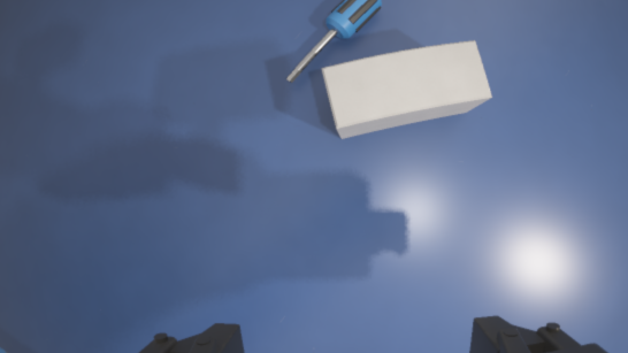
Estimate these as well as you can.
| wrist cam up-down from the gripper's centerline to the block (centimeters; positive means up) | +10.5 |
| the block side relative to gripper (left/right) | right |
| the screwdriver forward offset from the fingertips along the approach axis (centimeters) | 12.7 |
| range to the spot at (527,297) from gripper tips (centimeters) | 20.8 |
